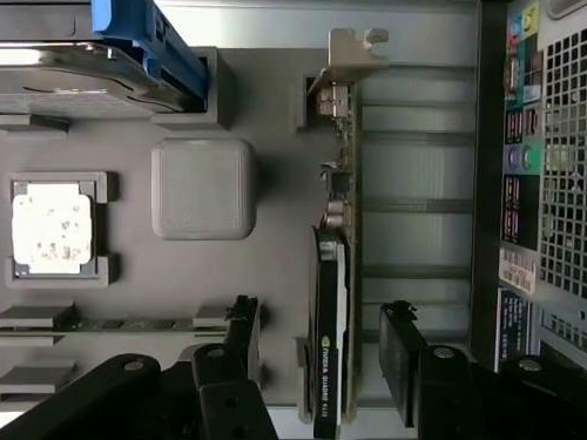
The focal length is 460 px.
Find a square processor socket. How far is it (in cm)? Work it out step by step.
Location: (58, 221)
Edge pixels: (61, 174), (61, 288)
Size in the image = 288 - 174 = 114 px
Physical size ≈ 6.3 cm
Distance from the camera = focal length · physical size / size in the image = 460 · 6.3 / 114 = 25.4 cm
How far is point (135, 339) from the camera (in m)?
0.265
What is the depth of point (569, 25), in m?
0.197
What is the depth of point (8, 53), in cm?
12.1
